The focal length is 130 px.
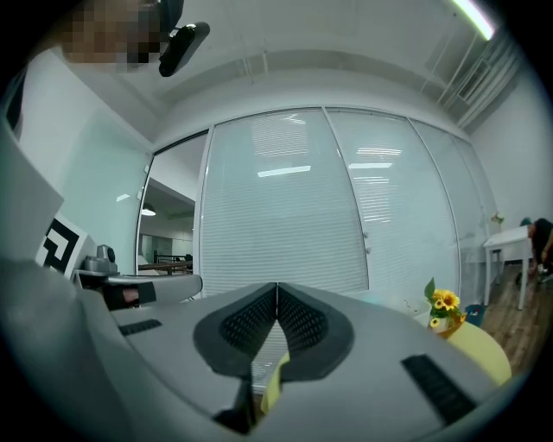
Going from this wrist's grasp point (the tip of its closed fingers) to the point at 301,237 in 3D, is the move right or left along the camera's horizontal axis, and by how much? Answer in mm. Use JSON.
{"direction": "right", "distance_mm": 148}

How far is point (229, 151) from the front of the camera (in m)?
0.909

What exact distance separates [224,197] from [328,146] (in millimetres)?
823

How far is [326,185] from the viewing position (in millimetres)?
782

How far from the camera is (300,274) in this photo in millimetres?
694

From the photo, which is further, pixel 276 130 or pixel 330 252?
pixel 276 130

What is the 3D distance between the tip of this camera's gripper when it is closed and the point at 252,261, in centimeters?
66.2

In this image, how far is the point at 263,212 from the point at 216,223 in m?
0.318

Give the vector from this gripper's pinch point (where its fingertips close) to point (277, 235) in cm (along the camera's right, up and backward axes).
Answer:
(0.9, -3.3, -64.3)

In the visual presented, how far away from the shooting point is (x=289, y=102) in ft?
3.153

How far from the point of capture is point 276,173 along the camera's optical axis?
2.717ft

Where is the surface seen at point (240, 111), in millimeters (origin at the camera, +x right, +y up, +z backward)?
(-342, 1016, -985)

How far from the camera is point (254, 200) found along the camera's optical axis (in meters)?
0.805

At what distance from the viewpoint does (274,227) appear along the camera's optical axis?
0.760 m

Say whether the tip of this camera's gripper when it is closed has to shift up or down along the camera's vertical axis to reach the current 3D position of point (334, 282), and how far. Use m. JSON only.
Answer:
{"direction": "down", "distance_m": 0.303}

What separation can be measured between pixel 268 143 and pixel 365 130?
0.824 m

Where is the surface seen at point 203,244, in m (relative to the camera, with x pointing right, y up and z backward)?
(-0.475, -0.157, -0.767)

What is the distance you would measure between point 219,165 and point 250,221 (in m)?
0.508

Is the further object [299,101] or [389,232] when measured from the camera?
[299,101]

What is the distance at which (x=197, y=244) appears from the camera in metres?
0.746

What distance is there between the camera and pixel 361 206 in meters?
0.716

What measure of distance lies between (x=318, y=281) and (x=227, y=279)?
53.1cm

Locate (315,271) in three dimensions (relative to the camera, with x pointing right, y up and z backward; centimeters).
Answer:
(21.6, -28.8, -69.0)

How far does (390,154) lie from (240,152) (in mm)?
1187

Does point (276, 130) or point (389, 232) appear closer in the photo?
point (389, 232)
